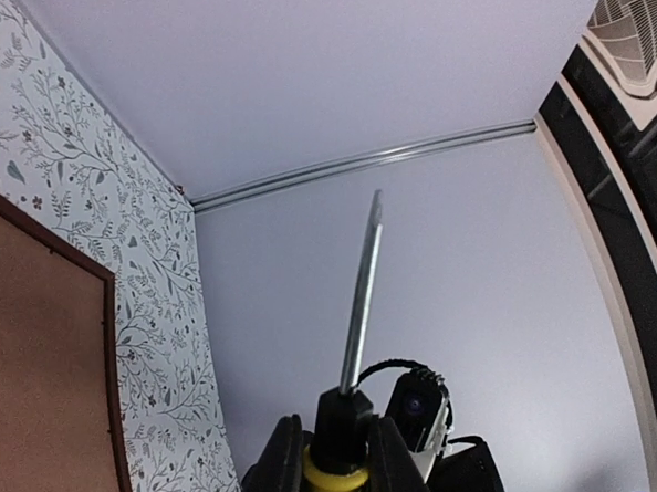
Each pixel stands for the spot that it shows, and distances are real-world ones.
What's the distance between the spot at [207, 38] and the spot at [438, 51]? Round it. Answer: 42 cm.
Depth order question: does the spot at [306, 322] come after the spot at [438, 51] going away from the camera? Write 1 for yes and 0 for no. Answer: 1
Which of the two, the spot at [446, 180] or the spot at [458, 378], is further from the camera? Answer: The spot at [446, 180].
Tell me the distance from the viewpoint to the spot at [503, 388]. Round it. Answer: 72 cm.
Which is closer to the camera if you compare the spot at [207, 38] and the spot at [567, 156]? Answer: The spot at [207, 38].
